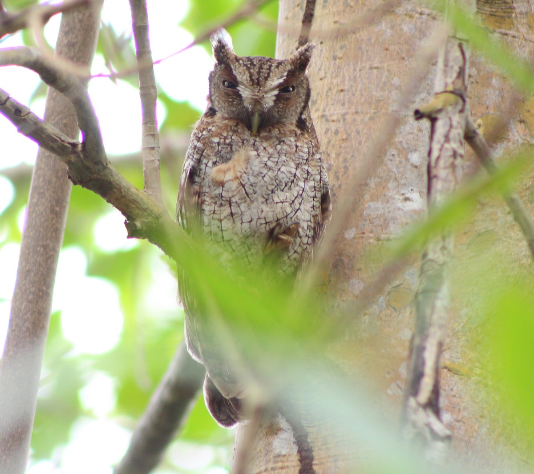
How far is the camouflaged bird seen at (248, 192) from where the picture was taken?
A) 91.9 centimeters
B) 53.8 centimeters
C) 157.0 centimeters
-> B
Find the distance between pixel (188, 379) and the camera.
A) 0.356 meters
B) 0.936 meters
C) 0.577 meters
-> C
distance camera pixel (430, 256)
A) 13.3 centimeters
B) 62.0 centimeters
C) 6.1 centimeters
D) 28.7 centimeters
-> D
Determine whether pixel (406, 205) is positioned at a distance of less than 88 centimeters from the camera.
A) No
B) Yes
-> B
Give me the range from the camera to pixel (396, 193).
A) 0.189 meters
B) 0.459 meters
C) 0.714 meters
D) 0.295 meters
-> B
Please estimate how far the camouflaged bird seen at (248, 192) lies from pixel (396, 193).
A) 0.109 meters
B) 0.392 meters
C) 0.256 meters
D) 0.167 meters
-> A
